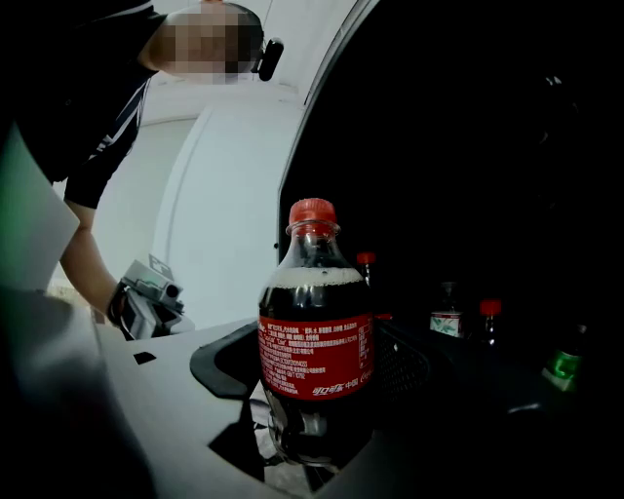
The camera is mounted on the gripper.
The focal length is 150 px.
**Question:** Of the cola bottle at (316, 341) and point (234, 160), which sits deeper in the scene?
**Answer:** point (234, 160)

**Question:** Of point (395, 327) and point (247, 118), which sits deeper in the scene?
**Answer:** point (247, 118)

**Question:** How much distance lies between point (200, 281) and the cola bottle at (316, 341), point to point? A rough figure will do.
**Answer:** 86 centimetres

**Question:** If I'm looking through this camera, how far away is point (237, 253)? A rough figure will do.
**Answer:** 76 centimetres

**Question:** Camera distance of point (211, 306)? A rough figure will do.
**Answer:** 65 centimetres

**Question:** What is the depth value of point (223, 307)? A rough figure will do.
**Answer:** 67 centimetres

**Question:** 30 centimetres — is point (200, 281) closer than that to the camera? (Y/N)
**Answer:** N

